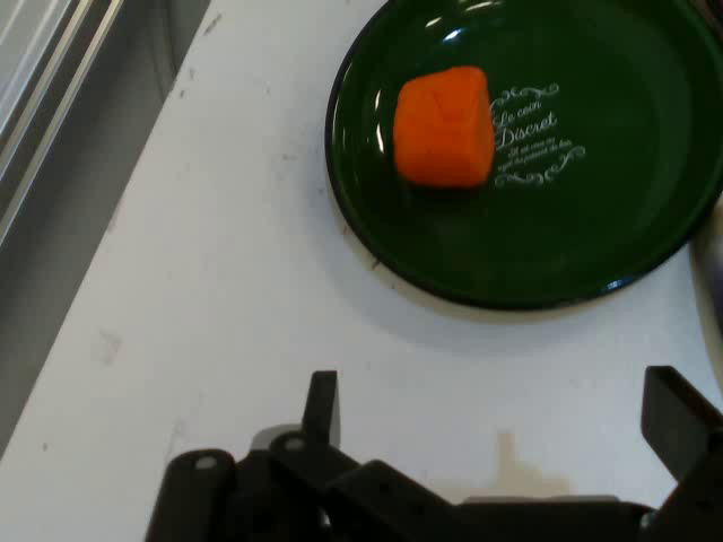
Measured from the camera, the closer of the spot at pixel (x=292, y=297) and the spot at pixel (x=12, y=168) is the spot at pixel (x=292, y=297).
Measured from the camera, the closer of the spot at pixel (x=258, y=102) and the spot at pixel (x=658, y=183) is the spot at pixel (x=658, y=183).
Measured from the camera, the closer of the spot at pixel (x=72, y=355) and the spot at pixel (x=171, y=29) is the spot at pixel (x=72, y=355).
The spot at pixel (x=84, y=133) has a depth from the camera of 26.0 inches.
